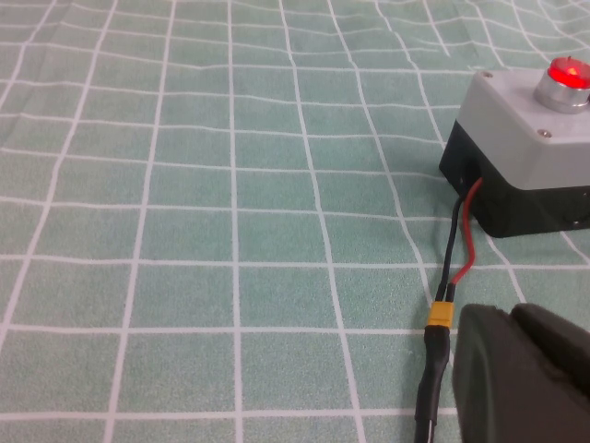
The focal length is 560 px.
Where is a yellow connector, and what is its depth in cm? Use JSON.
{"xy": [442, 317], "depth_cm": 25.8}
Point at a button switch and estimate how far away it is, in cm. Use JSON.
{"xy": [568, 72], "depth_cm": 28.8}
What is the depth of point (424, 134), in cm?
38.1
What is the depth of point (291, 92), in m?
0.40
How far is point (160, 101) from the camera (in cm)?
37.4
